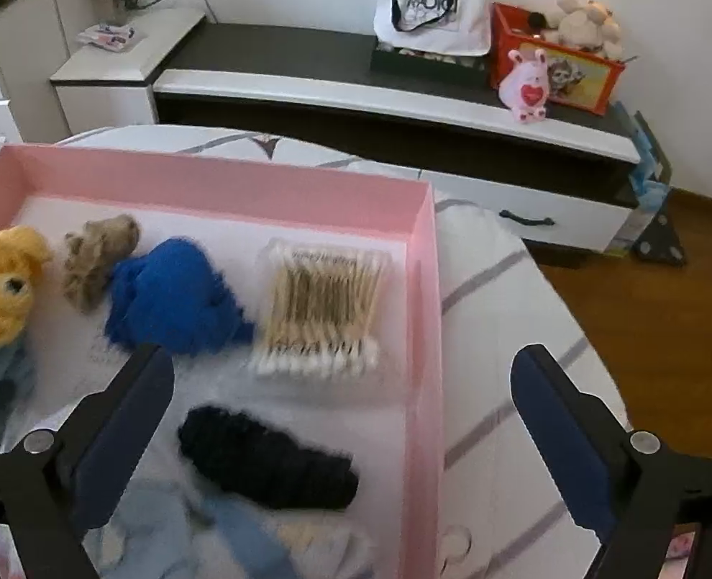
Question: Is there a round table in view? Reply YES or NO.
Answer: YES

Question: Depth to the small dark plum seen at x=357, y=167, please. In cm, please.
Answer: No small dark plum in view, so I can't say.

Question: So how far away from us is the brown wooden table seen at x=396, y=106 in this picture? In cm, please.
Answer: I can't spot any brown wooden table.

